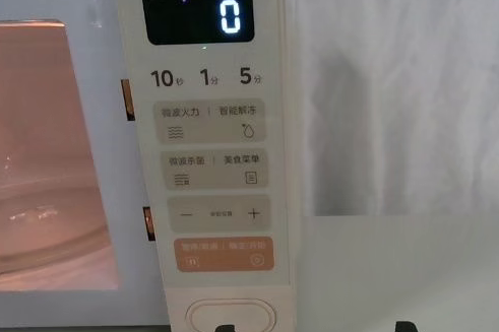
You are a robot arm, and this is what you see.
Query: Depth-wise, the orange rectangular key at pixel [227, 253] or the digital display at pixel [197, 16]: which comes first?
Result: The digital display
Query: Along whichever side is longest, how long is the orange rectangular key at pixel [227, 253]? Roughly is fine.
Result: 6 cm
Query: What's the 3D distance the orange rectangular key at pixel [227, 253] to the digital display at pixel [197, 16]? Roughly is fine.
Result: 13 cm
